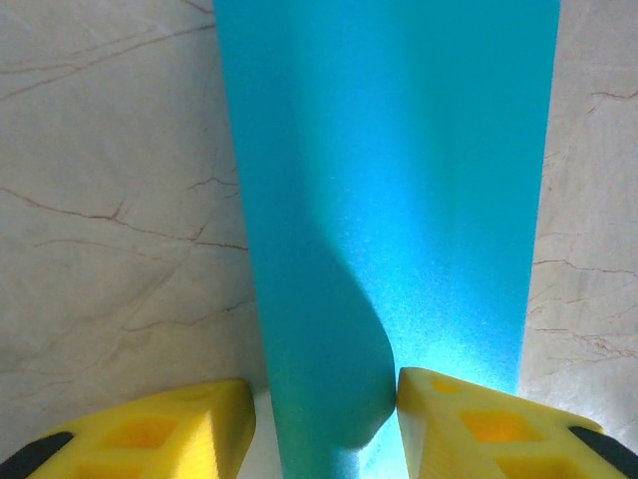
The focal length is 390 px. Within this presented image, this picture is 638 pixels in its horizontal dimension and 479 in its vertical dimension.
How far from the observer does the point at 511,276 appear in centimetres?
10.7

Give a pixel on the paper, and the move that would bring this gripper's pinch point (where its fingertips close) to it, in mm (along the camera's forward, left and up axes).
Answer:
[399,180], offset (-10, -17, 48)

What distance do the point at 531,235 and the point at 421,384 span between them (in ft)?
0.186

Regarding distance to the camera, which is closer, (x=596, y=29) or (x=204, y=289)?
(x=204, y=289)

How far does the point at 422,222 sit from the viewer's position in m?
0.088

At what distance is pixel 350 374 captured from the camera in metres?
0.089

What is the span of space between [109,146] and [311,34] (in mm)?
40

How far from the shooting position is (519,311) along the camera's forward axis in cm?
11.4

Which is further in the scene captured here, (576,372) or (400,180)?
(576,372)

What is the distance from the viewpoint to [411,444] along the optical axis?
0.081 m

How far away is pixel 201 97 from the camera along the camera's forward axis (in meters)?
0.070

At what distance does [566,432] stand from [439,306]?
0.039m

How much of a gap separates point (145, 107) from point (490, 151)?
75 mm

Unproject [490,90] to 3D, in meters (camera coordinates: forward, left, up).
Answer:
(0.087, -0.040, 0.034)

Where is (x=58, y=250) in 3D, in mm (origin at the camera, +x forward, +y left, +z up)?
(67, 44, -2)

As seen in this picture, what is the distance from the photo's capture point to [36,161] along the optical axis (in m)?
0.063

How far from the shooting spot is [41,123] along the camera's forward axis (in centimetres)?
6.2

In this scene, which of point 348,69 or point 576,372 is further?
point 576,372
